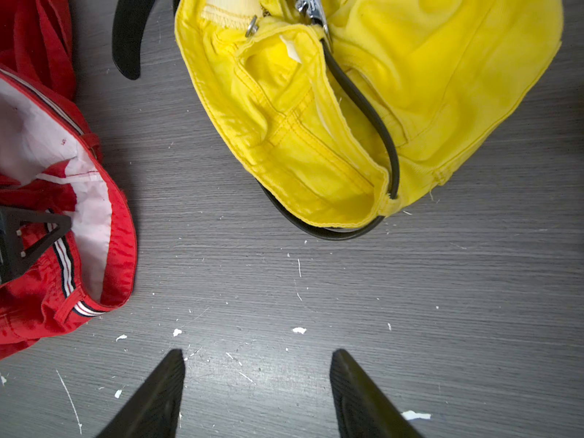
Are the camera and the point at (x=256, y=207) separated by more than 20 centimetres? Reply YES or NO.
YES
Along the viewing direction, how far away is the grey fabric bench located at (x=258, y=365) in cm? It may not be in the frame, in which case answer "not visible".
not visible
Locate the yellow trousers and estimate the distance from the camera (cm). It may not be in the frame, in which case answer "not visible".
(x=454, y=76), 20.8 centimetres
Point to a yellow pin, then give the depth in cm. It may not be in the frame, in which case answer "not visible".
not visible
